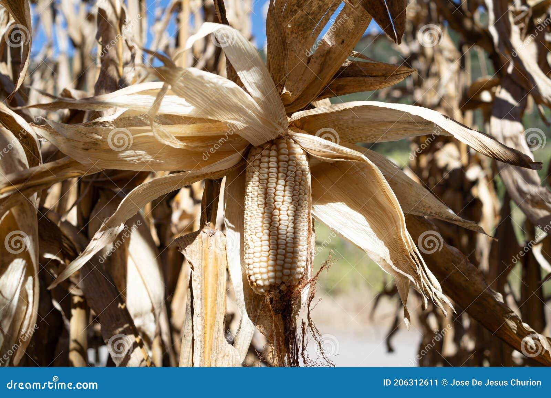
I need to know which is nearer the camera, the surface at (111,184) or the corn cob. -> corn cob
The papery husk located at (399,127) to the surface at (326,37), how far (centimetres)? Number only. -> 11.8
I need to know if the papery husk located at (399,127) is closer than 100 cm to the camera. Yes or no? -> Yes.
